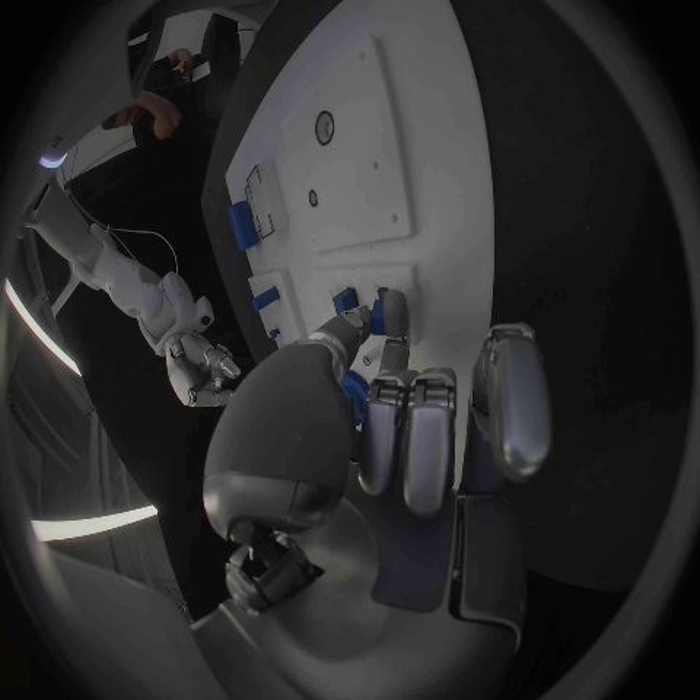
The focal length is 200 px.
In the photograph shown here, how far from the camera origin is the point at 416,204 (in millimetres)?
107

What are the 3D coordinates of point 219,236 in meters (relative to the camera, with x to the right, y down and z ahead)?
(-0.363, -0.247, 0.435)

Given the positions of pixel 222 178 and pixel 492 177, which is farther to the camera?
pixel 222 178

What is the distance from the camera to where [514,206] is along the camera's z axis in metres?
0.07

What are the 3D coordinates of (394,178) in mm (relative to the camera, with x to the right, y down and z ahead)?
(24, -82, 101)

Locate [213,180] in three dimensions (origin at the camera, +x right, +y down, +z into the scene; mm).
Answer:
(-319, -312, 322)

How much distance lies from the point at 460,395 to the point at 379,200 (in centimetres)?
13.0

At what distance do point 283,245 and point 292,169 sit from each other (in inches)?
3.58

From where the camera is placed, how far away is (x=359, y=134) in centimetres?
9.9

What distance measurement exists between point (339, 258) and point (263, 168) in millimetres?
124

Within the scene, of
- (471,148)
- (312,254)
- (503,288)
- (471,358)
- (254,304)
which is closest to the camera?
(471,148)

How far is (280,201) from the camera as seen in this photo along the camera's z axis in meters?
0.19

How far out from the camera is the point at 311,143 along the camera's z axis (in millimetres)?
126

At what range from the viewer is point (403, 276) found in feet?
0.42

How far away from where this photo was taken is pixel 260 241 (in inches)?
10.70

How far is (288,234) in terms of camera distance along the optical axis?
0.21 m

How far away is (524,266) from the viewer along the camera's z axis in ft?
0.27

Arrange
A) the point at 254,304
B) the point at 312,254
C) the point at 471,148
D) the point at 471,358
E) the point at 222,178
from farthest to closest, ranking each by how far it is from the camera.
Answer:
the point at 222,178 > the point at 254,304 > the point at 312,254 > the point at 471,358 > the point at 471,148

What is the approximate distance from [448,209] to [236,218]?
0.28m

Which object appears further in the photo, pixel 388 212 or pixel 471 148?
pixel 388 212

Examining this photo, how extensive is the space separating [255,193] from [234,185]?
130 millimetres

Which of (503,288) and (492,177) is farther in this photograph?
(503,288)

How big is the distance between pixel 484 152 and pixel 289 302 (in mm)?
249
